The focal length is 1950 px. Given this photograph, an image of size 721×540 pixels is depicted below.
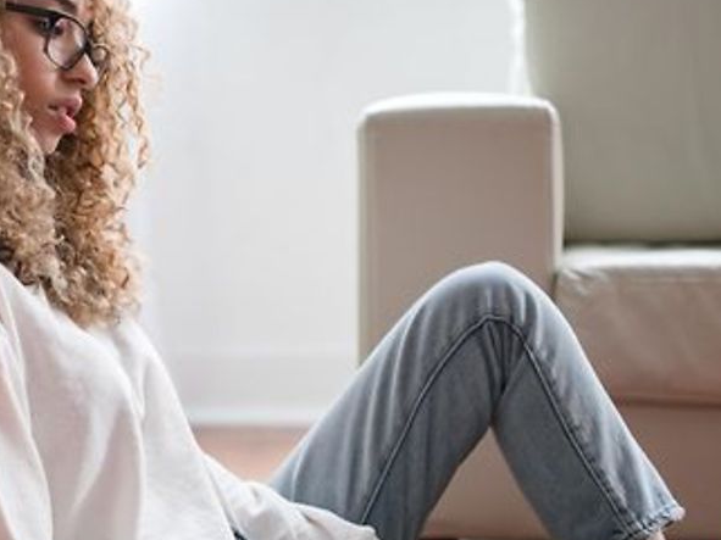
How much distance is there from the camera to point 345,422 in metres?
1.61

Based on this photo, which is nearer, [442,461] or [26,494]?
[26,494]

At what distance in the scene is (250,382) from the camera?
3842mm

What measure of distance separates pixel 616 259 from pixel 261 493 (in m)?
0.84

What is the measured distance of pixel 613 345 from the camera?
2.16m

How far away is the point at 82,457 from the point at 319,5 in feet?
8.32

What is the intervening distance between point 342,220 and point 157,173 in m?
0.37

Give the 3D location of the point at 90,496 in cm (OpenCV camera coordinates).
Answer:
(-18, 15, 130)

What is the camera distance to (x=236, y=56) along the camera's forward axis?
375 cm

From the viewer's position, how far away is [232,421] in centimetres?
382

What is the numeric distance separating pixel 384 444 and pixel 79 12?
1.40ft

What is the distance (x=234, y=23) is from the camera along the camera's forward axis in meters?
3.75

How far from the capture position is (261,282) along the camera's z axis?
3821 mm

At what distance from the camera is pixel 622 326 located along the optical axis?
2.16 metres

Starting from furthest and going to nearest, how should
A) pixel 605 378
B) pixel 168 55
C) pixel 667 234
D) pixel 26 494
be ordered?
pixel 168 55
pixel 667 234
pixel 605 378
pixel 26 494

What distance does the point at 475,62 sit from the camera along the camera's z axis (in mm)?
3737

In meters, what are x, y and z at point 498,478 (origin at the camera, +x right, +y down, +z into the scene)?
(0.15, 0.23, 2.21)

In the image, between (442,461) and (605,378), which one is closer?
(442,461)

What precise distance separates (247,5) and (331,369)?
0.73 meters

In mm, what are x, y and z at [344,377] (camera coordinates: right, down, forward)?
(-32, 211, 3845)

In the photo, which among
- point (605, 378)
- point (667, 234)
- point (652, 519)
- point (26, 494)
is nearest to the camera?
point (26, 494)

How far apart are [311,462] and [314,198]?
2195 millimetres

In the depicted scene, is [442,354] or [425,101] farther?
[425,101]
